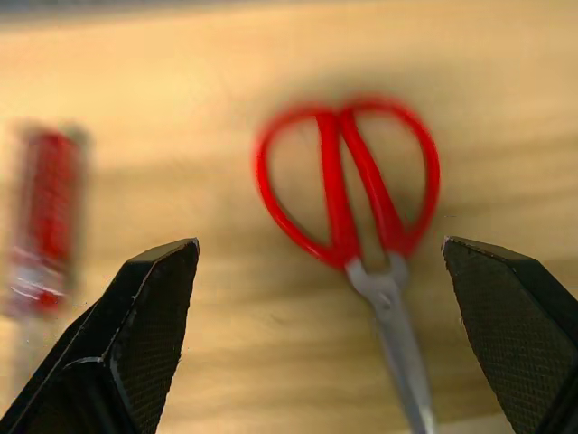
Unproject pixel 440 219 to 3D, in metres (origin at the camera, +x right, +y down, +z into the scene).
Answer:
(0.071, 0.000, 0.167)

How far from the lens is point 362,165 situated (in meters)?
0.17

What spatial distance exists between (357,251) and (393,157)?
0.05m

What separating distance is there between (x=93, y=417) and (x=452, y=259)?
0.293 feet

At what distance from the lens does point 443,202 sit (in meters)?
0.17

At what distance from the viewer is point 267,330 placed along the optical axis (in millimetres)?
143

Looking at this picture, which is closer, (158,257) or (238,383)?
(158,257)

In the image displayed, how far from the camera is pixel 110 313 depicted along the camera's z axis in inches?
2.49

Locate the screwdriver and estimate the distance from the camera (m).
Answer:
(44, 218), 0.161 m

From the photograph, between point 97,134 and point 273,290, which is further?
point 97,134

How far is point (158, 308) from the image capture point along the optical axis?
0.238 ft

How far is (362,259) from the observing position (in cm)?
16.2

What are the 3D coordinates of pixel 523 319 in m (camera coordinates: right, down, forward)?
(0.045, 0.019, 0.067)

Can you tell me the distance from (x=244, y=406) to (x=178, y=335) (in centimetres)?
6.4

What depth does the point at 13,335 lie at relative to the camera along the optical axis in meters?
0.14

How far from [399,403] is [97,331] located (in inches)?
4.67

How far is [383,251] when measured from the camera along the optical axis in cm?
16.4

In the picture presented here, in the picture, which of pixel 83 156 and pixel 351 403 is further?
pixel 83 156
